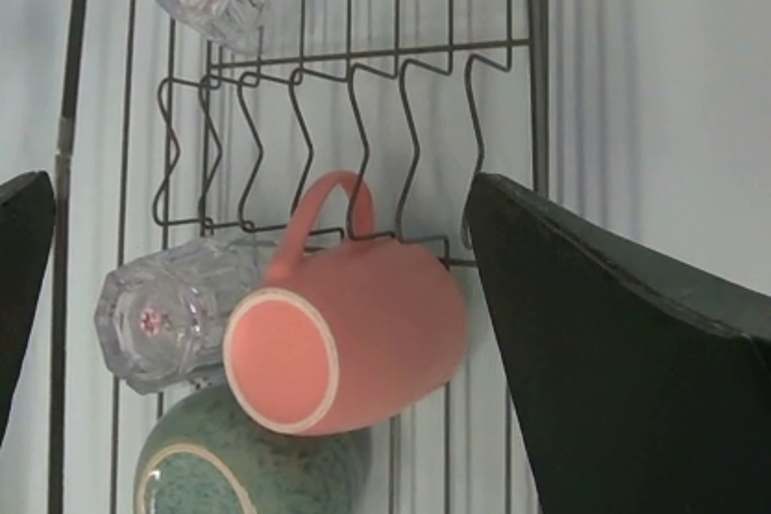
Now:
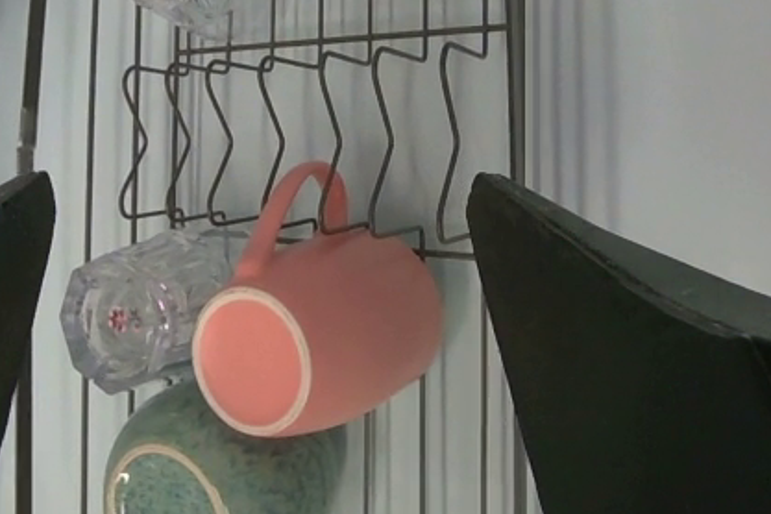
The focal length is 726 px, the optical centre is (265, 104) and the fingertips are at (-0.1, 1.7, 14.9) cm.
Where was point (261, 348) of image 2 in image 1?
[290, 347]
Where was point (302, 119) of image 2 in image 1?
[330, 130]
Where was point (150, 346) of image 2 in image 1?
[181, 349]
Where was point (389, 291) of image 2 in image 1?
[414, 296]
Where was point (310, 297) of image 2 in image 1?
[338, 300]
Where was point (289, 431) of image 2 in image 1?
[316, 429]
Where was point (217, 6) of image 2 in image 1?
[248, 21]
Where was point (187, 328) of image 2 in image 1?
[217, 330]
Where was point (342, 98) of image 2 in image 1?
[370, 110]
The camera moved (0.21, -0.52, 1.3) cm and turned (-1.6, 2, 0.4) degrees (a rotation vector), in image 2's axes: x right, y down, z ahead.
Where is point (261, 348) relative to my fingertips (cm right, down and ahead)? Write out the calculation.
Match in image 1: (290, 347)
Lens distortion: small
Without the rotation = (290, 347) rotated by (1.6, -2, -0.4) degrees = (266, 324)
Disparity in y = 324 - 348 = -24 px
Pixels from centre = 324 - 104 = 220 px
Depth = (focal length * move down - pixels from centre * move ahead) / disparity = (726 * (-0.52) - 220 * 1.3) / (-24) = (-377.52 - 286) / (-24) = -663.52 / (-24) = 27.6 cm
Right of the camera = (x - centre x) * depth / focal length = (261 - 265) * 27.6 / 726 = -0.2 cm
Down from the camera = (y - centre y) * depth / focal length = (348 - 104) * 27.6 / 726 = 9.3 cm
Offset = (right, down, depth) - fingertips = (-0.2, 9.3, 27.6) - (-0.1, 1.7, 14.9) = (-0.1, 7.6, 12.7) cm
If I closed now, would that point be between the fingertips? no
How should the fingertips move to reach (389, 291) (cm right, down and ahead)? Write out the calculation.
Match in image 1: (414, 296)
Lens distortion: small
Without the rotation = (414, 296) rotated by (1.6, -2, -0.4) degrees = (388, 272)
Disparity in y = 272 - 291 = -19 px
Pixels from centre = 272 - 104 = 168 px
Depth = (focal length * move down - pixels from centre * move ahead) / disparity = (726 * (-0.52) - 168 * 1.3) / (-19) = (-377.52 - 218.4) / (-19) = -595.92 / (-19) = 31.4 cm
Right of the camera = (x - centre x) * depth / focal length = (389 - 265) * 31.4 / 726 = 5.4 cm
Down from the camera = (y - centre y) * depth / focal length = (291 - 104) * 31.4 / 726 = 8.1 cm
Offset = (right, down, depth) - fingertips = (5.4, 8.1, 31.4) - (-0.1, 1.7, 14.9) = (5.5, 6.4, 16.5) cm
If I closed now, would that point be between the fingertips? no
